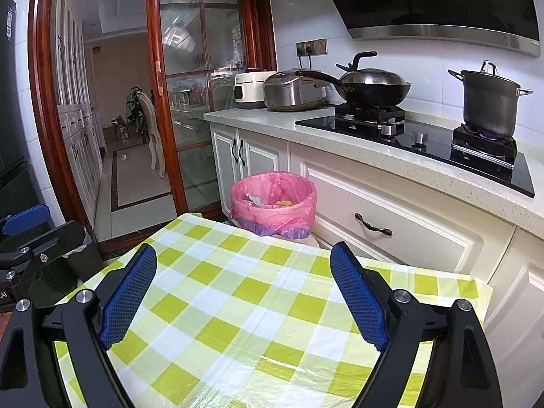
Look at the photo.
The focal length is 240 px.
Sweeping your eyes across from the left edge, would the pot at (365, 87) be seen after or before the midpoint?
after
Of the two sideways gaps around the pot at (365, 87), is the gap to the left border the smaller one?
no
